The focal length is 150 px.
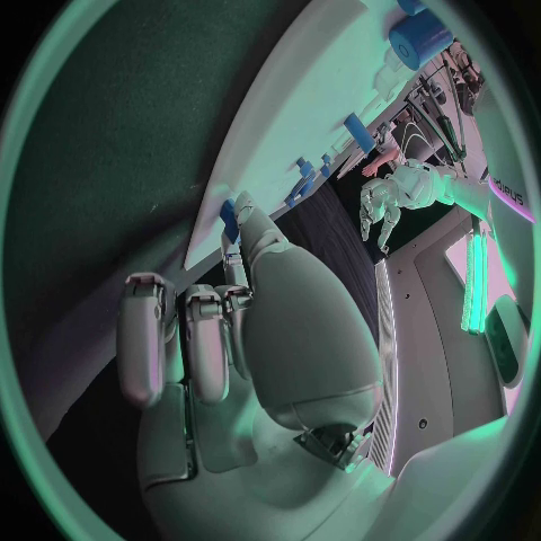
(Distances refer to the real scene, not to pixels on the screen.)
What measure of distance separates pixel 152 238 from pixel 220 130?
0.068 m

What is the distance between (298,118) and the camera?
2.86 inches

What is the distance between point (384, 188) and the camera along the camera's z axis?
1.016 ft

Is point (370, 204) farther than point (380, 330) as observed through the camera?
No

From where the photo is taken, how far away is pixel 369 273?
6.993ft

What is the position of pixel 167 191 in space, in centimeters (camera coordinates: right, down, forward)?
(-5.3, -3.4, 6.7)

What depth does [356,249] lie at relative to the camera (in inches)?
82.96

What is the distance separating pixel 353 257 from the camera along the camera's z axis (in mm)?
1911

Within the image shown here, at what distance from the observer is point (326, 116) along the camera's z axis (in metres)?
0.090

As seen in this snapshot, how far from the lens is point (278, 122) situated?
6.5 cm

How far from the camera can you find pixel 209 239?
0.162 m

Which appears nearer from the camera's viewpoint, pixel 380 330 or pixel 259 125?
pixel 259 125

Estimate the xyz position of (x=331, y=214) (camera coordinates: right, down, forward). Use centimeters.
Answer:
(91.0, -62.5, 194.6)

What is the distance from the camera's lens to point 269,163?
0.103m

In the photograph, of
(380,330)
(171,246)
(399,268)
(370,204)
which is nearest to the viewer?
(171,246)

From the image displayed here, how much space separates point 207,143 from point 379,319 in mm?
2358

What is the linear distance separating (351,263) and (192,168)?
2061 millimetres

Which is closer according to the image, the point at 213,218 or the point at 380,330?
the point at 213,218

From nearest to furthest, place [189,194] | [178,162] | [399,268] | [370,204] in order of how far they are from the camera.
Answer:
[178,162] → [189,194] → [370,204] → [399,268]

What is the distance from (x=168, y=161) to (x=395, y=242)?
324.6 centimetres

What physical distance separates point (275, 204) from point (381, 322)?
2149 mm

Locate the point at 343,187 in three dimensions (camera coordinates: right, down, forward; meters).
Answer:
(1.305, -1.135, 2.251)

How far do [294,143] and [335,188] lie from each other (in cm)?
272.3
